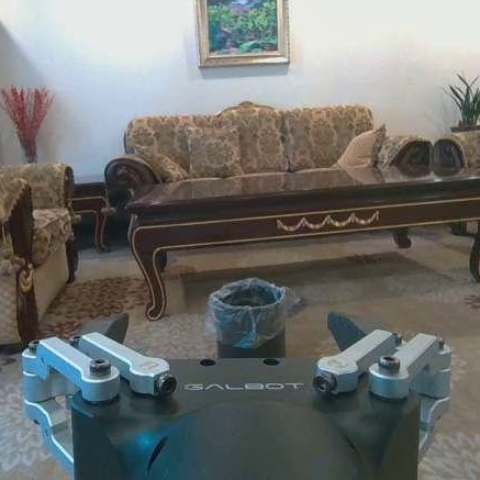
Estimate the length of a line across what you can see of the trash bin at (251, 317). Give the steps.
Physical span ~ 23.2 cm
Edges: (208, 317), (286, 317)
Apparent span = 286 - 208 = 78 px
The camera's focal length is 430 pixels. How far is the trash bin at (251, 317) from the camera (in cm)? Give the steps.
Depth = focal length * physical span / apparent span = 430 * 23.2 / 78 = 127.9 cm
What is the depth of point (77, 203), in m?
2.995
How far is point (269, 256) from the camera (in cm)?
271.6
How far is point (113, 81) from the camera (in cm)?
364.4
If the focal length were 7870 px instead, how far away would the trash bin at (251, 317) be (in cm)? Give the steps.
Depth = focal length * physical span / apparent span = 7870 * 23.2 / 78 = 2340.8 cm
